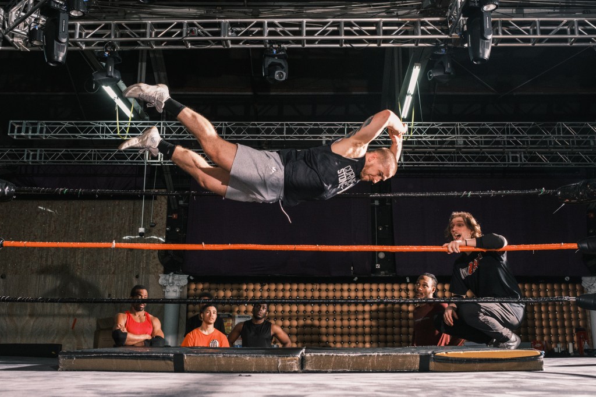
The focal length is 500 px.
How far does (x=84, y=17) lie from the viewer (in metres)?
6.20

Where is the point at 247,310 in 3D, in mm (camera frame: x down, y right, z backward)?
(1997, -897, -9000)

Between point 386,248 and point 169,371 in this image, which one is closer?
point 169,371

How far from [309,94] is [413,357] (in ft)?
23.2

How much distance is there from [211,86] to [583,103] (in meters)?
6.69

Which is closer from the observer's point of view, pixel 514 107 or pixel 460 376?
pixel 460 376

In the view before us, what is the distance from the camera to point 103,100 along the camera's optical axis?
892cm

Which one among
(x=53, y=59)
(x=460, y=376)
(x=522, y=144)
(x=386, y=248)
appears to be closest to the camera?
(x=460, y=376)

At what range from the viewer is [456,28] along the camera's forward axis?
547 cm

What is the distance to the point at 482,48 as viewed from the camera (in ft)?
16.8

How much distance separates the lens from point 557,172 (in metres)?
9.45

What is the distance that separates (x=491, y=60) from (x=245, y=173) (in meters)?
7.02

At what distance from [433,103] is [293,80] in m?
2.45

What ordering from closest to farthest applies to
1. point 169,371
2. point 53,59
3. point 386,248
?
point 169,371 → point 386,248 → point 53,59

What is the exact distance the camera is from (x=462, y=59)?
27.5 feet

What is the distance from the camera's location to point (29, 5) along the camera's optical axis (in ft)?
17.8

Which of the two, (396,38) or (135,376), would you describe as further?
(396,38)

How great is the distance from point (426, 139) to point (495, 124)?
2172 millimetres

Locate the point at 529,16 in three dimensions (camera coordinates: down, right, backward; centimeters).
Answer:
(-213, 271, -591)

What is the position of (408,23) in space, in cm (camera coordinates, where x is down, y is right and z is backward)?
(-199, 125, -573)

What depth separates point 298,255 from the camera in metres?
8.79

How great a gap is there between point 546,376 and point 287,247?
5.22 ft

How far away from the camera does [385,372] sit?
8.29 feet
